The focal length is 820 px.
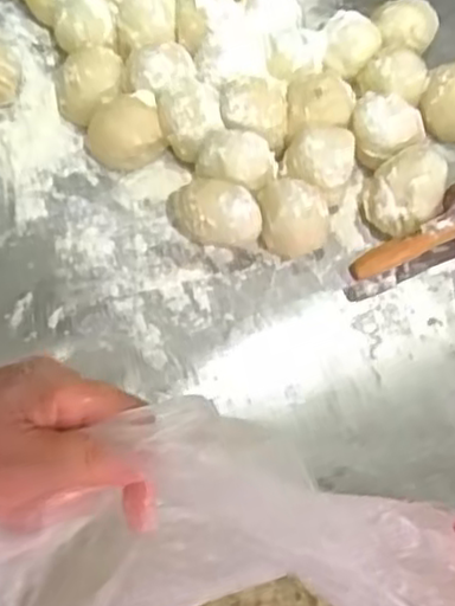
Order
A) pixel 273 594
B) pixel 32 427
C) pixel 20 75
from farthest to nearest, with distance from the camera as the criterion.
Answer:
pixel 20 75 → pixel 273 594 → pixel 32 427

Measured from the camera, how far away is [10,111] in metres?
0.655

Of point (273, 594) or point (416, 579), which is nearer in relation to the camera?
point (416, 579)

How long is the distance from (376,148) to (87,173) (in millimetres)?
225

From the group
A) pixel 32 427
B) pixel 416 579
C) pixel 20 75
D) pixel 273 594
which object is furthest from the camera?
pixel 20 75

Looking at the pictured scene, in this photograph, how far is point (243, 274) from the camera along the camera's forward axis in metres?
0.604

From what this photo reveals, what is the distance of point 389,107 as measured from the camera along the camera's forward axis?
0.600 metres

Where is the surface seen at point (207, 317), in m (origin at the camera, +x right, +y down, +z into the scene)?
(-0.014, 0.010, 0.593)

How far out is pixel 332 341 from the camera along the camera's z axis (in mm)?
587

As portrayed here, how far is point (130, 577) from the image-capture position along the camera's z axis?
34.5cm

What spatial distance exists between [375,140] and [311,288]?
0.394 feet

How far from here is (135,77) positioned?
0.617 m

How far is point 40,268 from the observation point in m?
0.610

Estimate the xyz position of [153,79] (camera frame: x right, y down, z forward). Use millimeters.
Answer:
(-55, -165, 600)

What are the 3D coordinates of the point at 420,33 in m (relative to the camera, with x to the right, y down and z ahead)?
(0.150, -0.211, 0.632)

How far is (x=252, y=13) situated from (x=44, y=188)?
0.216m

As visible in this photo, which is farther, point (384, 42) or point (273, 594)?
point (384, 42)

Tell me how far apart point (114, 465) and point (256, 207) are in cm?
29.1

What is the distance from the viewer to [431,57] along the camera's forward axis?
0.667 meters

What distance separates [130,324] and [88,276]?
0.052m

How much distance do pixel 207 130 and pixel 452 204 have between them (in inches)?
7.23

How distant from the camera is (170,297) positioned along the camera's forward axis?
0.597 meters
